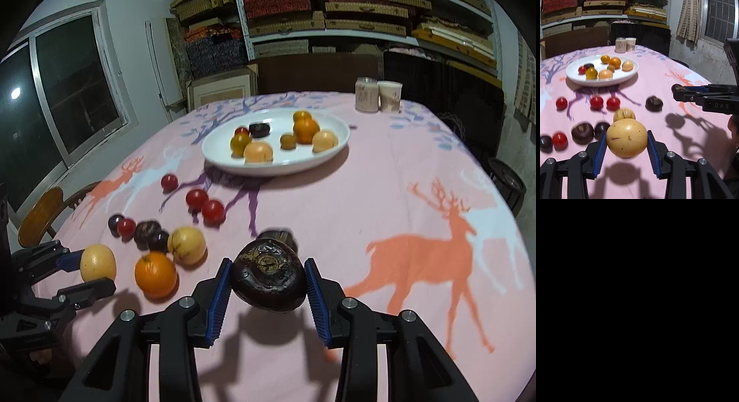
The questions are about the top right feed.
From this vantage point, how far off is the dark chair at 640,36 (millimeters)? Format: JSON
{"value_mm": 1316}
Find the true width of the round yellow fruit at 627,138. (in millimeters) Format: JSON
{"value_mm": 41}
